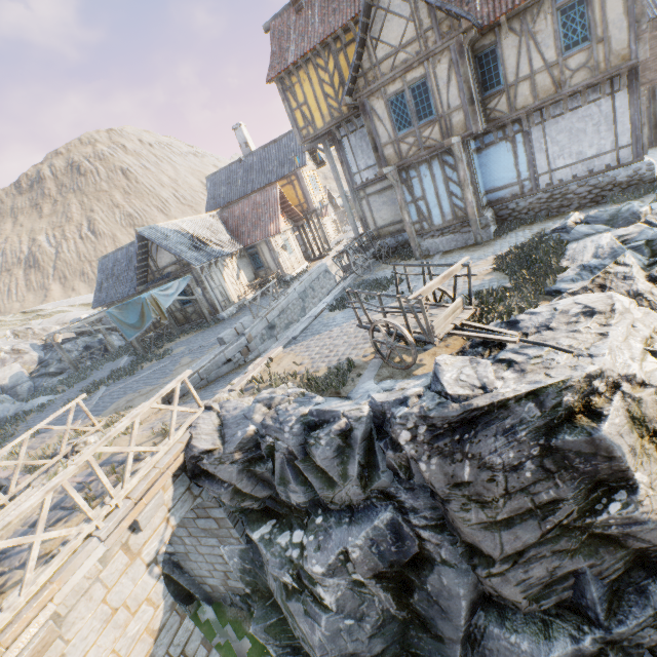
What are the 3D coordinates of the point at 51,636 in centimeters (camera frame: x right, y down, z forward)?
(-401, 447, 476)

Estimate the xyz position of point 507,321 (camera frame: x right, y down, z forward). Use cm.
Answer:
(329, -12, 604)

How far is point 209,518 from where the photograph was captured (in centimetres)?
856

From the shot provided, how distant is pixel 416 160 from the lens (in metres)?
13.4

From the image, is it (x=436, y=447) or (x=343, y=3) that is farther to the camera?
(x=343, y=3)

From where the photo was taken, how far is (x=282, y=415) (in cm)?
683

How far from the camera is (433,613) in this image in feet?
19.9

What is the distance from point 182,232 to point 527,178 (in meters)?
18.5

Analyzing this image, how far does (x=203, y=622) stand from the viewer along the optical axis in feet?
33.5

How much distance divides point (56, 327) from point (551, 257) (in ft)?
111

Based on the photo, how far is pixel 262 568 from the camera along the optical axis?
8.59 metres

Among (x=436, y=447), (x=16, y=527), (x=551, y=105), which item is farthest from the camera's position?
(x=551, y=105)

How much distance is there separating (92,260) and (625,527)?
8622cm

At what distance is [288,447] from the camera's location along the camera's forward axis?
6.55 metres

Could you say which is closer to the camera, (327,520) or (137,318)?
(327,520)

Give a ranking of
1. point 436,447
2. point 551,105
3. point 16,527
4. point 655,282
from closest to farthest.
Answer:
point 436,447
point 655,282
point 16,527
point 551,105

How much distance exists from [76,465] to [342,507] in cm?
473

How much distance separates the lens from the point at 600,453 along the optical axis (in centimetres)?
452

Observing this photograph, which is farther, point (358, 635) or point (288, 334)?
point (288, 334)

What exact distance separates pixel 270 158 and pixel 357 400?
25.7 m

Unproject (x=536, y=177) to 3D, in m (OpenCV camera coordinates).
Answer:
(8.25, -6.01, 13.04)

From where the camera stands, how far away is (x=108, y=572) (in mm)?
5727

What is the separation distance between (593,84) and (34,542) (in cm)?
1858
